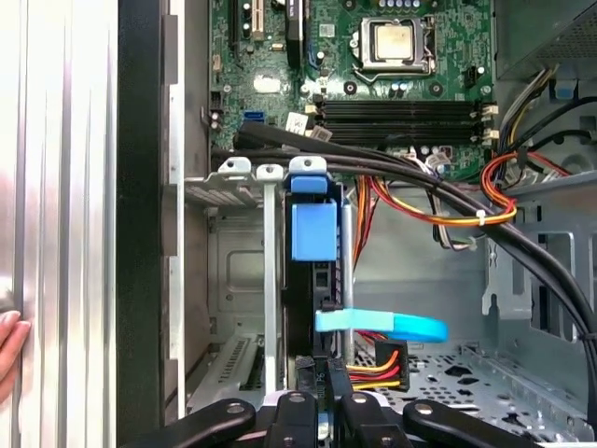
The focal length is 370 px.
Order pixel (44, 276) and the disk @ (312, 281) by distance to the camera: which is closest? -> The disk @ (312, 281).
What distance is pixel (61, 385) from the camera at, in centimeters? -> 32.4 centimeters.
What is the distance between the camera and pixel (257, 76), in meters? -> 0.315 meters.
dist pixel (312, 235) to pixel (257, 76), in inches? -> 7.9 inches.
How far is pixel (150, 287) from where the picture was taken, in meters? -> 0.154 meters.
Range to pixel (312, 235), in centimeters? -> 17.2 centimeters.
